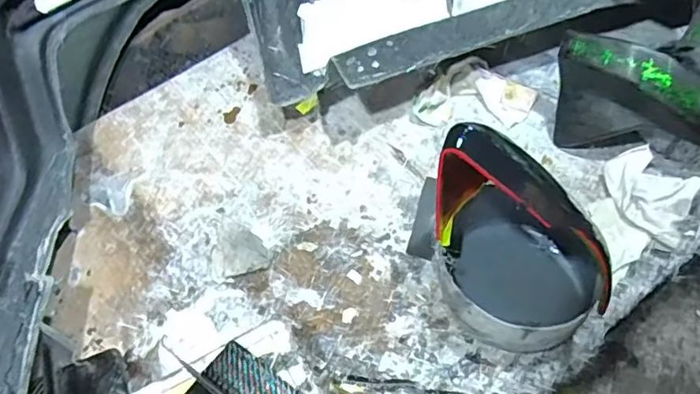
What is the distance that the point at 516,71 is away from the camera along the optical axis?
2.695 ft

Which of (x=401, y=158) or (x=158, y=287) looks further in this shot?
(x=401, y=158)

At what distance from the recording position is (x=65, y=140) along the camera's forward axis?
0.74 m

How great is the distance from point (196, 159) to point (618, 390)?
110.7 centimetres

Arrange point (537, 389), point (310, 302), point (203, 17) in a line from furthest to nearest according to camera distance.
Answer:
point (203, 17)
point (310, 302)
point (537, 389)

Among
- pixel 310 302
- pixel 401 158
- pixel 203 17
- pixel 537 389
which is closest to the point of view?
pixel 537 389

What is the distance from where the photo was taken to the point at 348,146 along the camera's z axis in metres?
0.79

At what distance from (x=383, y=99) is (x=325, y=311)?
0.33 meters

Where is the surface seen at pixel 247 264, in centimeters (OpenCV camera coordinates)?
(-13.3, 8.8, 71.0)

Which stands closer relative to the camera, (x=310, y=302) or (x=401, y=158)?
(x=310, y=302)

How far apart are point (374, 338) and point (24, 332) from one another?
1.243ft

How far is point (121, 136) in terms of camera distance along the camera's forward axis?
2.651 feet

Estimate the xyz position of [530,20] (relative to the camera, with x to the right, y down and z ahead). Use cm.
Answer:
(23.7, -23.1, 71.6)

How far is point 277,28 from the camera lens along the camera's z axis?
2.604 ft

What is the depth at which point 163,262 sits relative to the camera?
0.71 metres

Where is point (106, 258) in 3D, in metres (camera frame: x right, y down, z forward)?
(-0.318, 0.080, 0.713)

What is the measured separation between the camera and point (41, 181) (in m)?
0.72

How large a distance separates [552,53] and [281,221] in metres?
0.48

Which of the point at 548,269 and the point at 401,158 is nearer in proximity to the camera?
the point at 548,269

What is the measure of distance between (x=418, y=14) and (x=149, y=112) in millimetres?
426

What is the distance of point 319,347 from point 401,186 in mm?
245

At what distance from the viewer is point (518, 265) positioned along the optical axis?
671 mm

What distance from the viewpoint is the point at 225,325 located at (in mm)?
680
